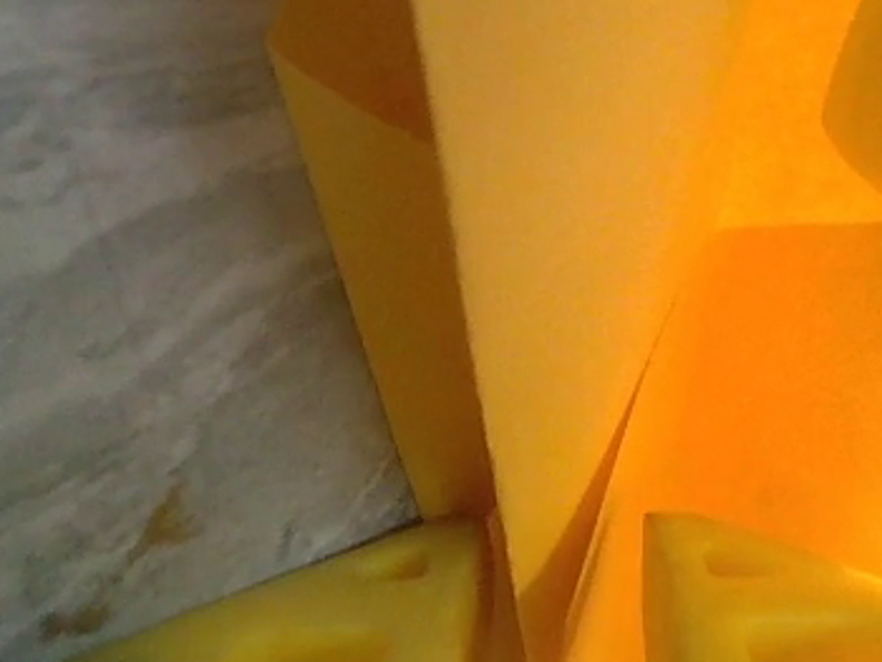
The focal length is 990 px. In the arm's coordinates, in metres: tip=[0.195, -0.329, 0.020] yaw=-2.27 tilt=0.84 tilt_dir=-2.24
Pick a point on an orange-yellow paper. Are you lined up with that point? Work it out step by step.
Orange-yellow paper: at (853, 6)
Spot straight below the gripper: (563, 569)
Offset right in the image ≈ 0.035 m
Offset up in the image ≈ 0.048 m
Image right, in the arm's axes = (cos(yaw), sin(yaw)) = (cos(-2.27), sin(-2.27)) = (-0.644, -0.765)
Image up, in the arm's axes = (-sin(yaw), cos(yaw)) = (0.765, -0.644)
Move = offset right × image right + offset up × image up = 0.035 × (-0.644, -0.765) + 0.048 × (0.765, -0.644) = (0.014, -0.058) m
Target = tip + move = (0.195, -0.329) + (0.014, -0.058) = (0.209, -0.387) m
Length of the move = √(0.014² + (-0.058)²) = 0.060 m
Lined up (within 0.02 m)? 0.060 ≥ 0.02, so no
